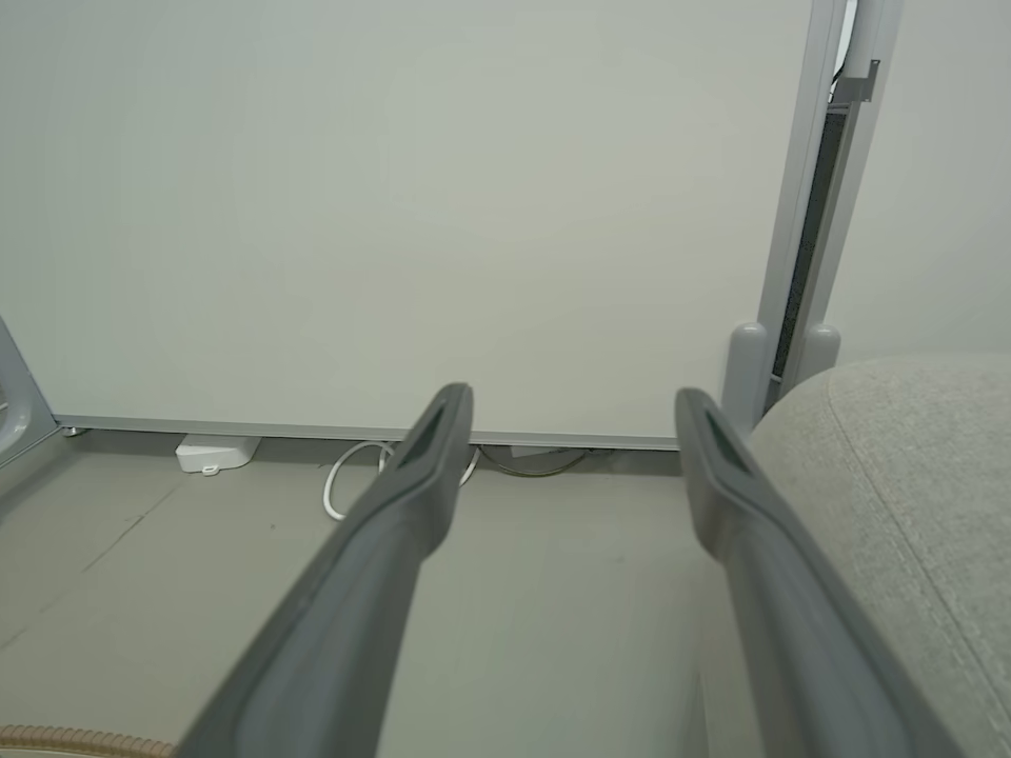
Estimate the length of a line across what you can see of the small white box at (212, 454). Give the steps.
Real size ≈ 9.9 cm
Edge pixels: (176, 453), (251, 456)
Size in pixels = √((251 − 176)² + (456 − 453)²) = 75 px
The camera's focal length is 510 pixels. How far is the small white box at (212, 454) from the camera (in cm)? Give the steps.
Depth = focal length × real size / size in pixels = 510 × 9.9 / 75 = 67.3 cm
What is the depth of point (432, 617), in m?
0.529
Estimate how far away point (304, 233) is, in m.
0.551
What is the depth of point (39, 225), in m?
0.560
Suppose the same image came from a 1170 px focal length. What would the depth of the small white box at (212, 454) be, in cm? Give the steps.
Depth = focal length × real size / size in pixels = 1170 × 9.9 / 75 = 154.4 cm
